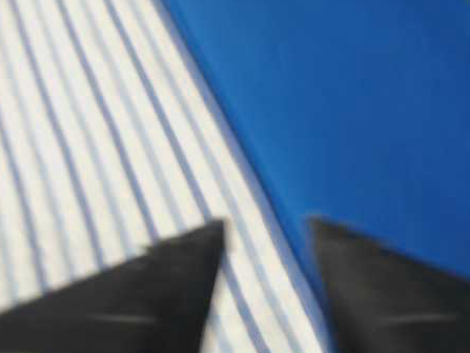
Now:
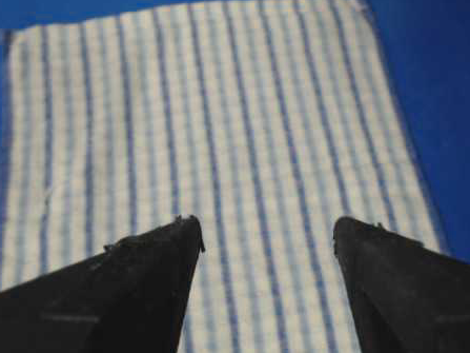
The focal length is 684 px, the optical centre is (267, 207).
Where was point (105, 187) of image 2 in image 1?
out of view
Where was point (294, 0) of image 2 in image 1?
out of view
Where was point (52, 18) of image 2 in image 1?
out of view
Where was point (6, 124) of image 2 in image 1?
out of view
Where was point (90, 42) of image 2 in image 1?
out of view
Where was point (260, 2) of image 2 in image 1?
out of view
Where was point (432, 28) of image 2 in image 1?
out of view
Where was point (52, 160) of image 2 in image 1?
out of view
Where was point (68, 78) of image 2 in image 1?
out of view
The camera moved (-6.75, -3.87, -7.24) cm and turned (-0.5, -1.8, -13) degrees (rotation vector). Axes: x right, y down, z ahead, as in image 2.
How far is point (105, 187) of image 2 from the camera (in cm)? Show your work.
In image 1: out of view, so can't triangulate
Estimated depth ≈ 39.3 cm
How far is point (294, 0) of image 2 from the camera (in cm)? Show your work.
In image 1: out of view, so can't triangulate
Estimated depth ≈ 46.6 cm
